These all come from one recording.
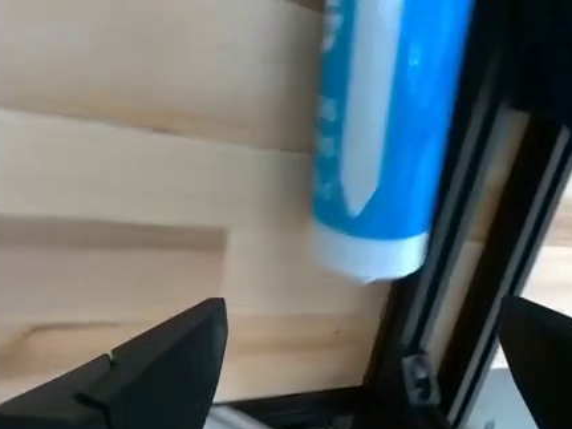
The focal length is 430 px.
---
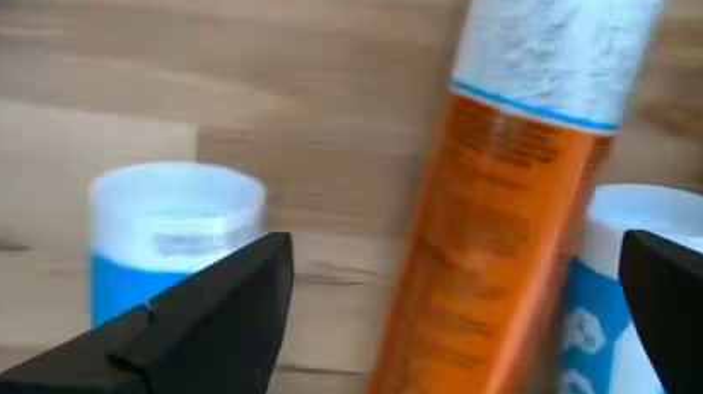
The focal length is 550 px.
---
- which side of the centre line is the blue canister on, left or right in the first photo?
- Right.
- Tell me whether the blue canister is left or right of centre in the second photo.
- Left.
